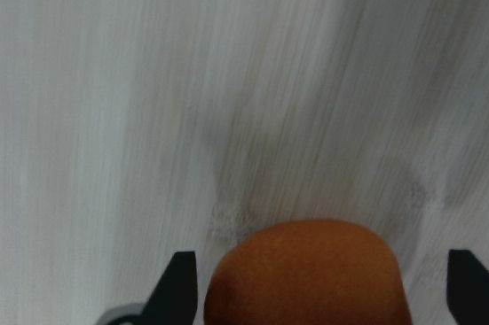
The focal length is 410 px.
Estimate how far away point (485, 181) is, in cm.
17.1
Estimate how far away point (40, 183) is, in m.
0.163
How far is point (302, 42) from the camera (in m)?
0.147
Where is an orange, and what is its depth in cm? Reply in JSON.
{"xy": [322, 271], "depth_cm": 13.4}
